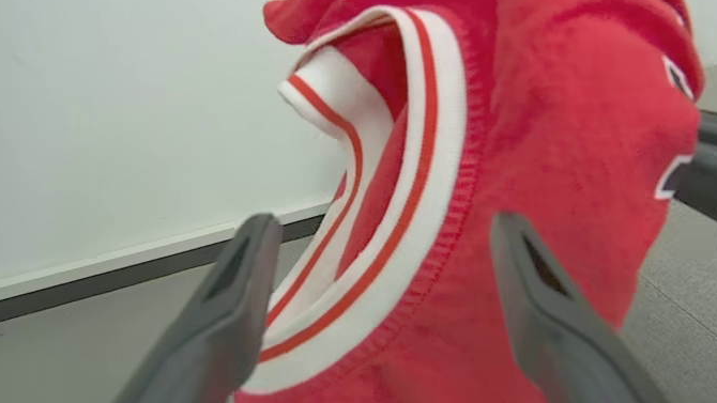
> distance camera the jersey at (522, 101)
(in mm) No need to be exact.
134
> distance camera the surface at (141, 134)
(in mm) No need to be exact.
694
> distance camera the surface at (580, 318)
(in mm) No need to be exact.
77
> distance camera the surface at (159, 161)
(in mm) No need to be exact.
729
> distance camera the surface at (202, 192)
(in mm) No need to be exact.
791
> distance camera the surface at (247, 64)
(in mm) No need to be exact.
718
